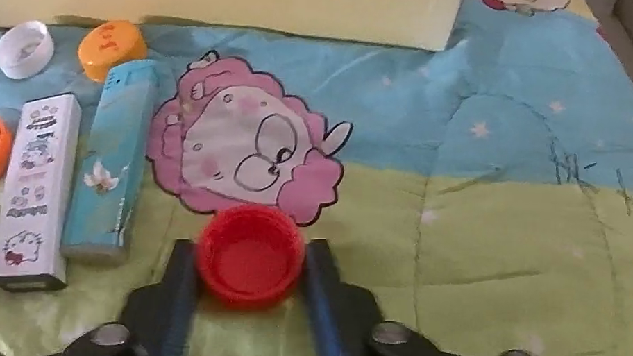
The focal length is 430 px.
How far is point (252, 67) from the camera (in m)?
0.17
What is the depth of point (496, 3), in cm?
20.3
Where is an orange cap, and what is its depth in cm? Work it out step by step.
Location: (114, 43)
Opposite edges: (81, 65), (139, 31)
Size in the image = √((139 - 81)² + (65 - 31)²) = 67 px
True size ≈ 2.9 cm
Distance from the camera = focal length · true size / size in the image = 430 · 2.9 / 67 = 18.6 cm
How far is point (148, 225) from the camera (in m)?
0.14
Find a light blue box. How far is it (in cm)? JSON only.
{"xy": [110, 175], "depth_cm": 13.5}
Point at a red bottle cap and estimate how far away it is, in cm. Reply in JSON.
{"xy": [248, 250], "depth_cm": 12.5}
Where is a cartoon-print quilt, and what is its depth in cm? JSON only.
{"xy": [491, 181], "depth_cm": 13.8}
